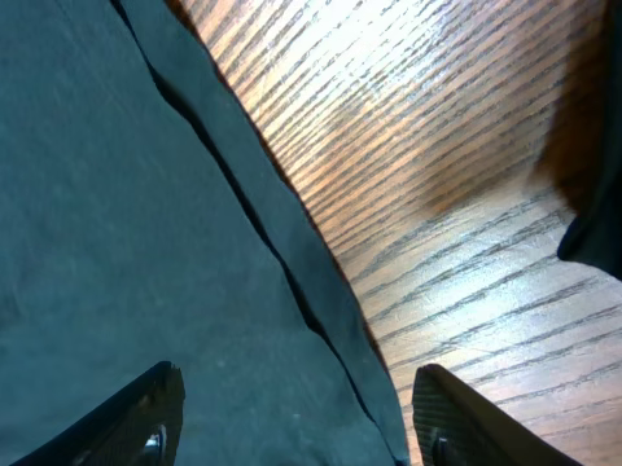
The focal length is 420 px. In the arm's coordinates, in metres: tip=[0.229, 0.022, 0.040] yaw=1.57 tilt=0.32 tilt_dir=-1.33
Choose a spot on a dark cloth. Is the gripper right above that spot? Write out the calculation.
Dark cloth: pixel (106, 250)
Spot straight below the gripper: (346, 266)
Offset right in the image: about -0.101 m
Offset up in the image: about -0.015 m (measured parallel to the ground, though from here the point appears above the landing spot)
Image right, in the arm's axes = (cos(yaw), sin(yaw)) = (cos(1.57), sin(1.57)) = (0.001, 1.000)
Image up, in the arm's axes = (-sin(yaw), cos(yaw)) = (-1.000, 0.001)
Move = offset right * image right + offset up * image up = -0.101 * (0.001, 1.000) + (-0.015) * (-1.000, 0.001) = (0.015, -0.101) m
Goal = tip + move = (0.229, 0.022) + (0.015, -0.101) = (0.244, -0.079) m
Length of the move = sqrt(0.015^2 + (-0.101)^2) = 0.102 m
Lined up (within 0.02 m)? 0.102 >= 0.02, so no
